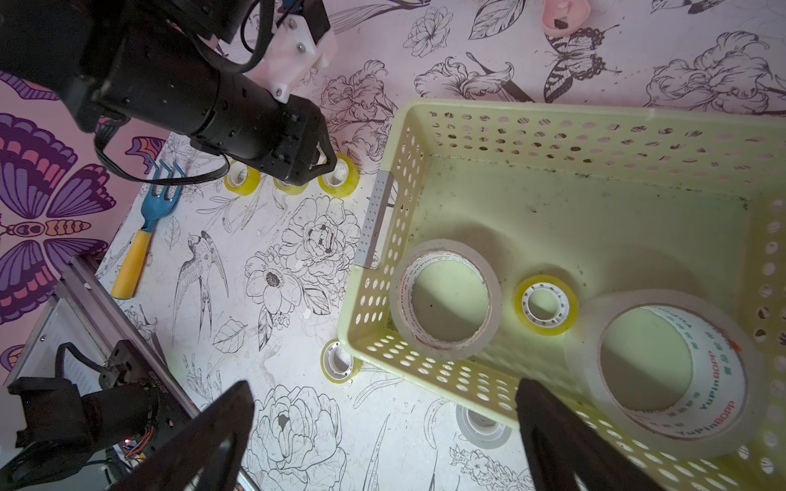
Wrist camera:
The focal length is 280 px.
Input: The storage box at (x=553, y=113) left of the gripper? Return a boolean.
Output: False
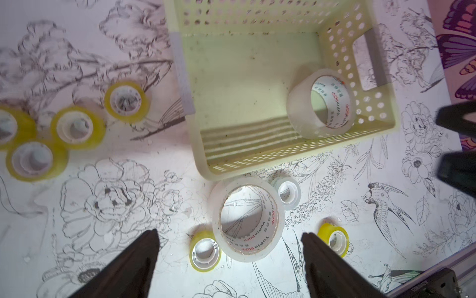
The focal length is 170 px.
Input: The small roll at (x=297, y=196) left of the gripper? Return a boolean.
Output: False
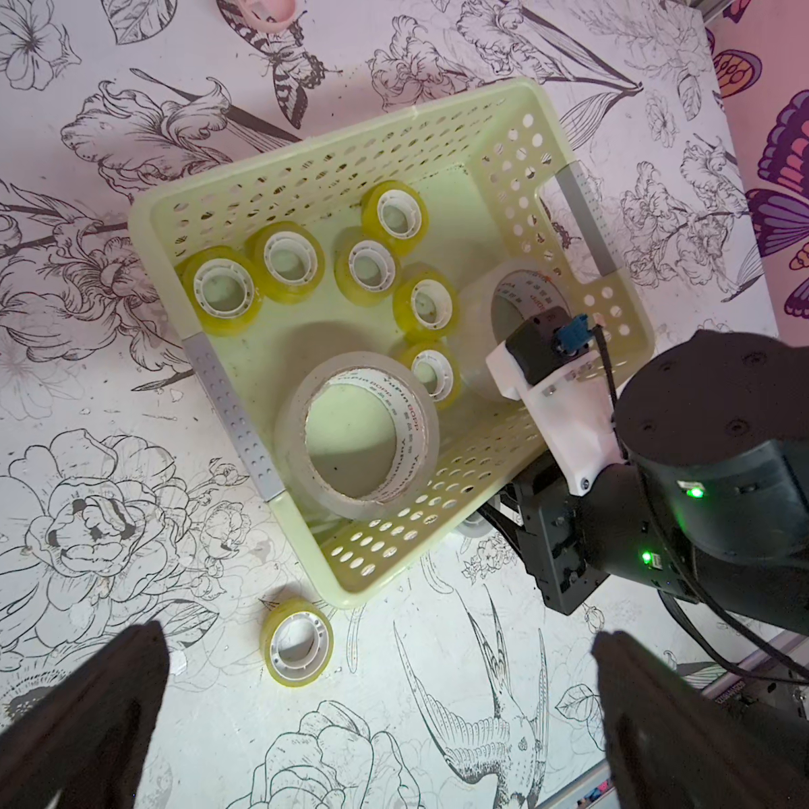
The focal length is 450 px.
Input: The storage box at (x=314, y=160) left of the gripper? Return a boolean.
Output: True
